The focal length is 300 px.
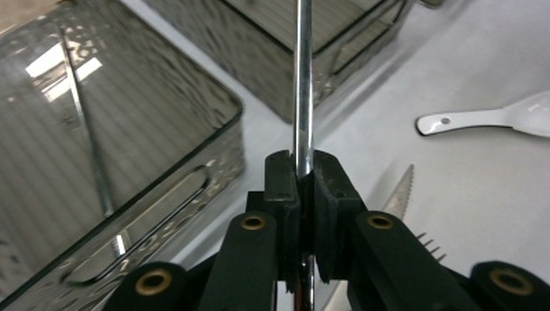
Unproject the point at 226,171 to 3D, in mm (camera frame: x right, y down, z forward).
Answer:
(-31, 10, 192)

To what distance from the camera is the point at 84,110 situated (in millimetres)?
237

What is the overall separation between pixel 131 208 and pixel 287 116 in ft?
0.438

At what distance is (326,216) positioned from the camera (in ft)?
0.261

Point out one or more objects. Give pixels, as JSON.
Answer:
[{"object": "thin metal rod", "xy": [302, 72]}]

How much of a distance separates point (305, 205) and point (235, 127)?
0.242 ft

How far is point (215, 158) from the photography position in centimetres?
16.5

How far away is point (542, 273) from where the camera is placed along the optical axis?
7.66 inches

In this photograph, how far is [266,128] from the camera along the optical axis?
0.777ft

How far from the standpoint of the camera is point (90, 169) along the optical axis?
0.216 m

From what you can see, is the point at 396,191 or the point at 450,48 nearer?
the point at 396,191

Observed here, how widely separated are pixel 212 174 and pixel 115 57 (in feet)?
0.542

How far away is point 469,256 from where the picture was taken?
198mm

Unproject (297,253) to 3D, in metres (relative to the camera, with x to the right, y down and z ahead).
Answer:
(0.006, 0.027, 0.081)

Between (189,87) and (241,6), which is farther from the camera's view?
(241,6)

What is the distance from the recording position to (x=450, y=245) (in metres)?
0.201

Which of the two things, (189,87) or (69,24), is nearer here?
(189,87)

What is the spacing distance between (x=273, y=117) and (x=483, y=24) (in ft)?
0.765
